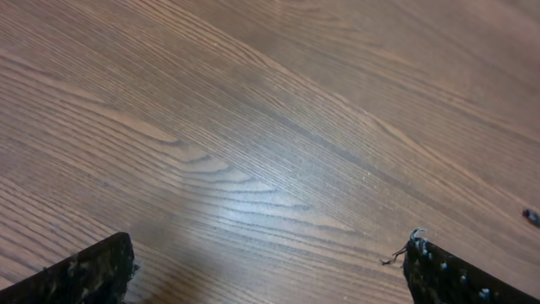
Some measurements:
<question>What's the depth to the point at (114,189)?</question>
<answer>The camera is 31.3 cm from the point at (114,189).</answer>
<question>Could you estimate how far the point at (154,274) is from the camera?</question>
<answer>Approximately 30.4 cm.</answer>
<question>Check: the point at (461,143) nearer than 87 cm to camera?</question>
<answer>yes</answer>
